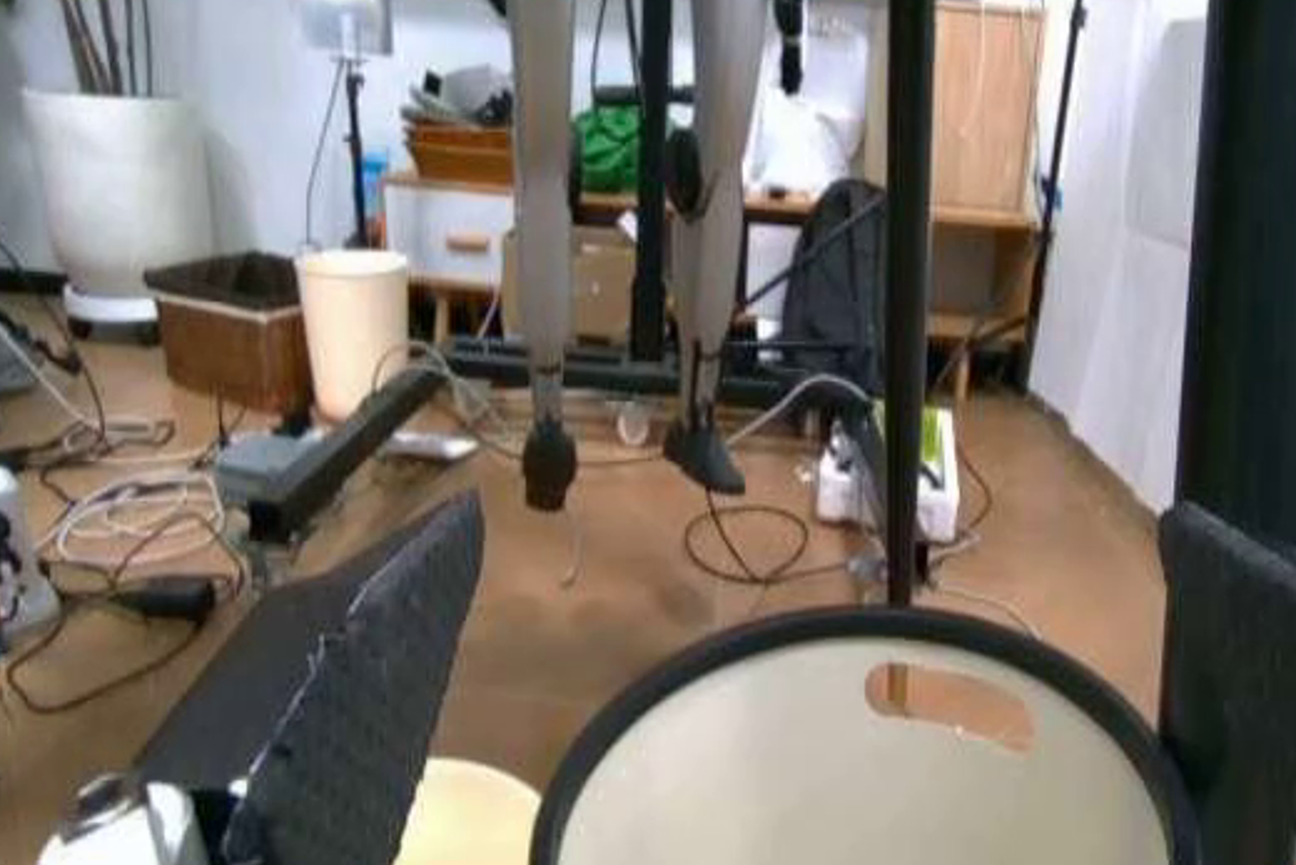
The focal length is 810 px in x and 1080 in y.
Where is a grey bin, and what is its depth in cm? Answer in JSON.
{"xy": [856, 861], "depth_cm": 42.4}
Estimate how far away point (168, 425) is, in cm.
185.3
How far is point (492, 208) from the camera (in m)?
2.233
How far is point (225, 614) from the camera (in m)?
1.235
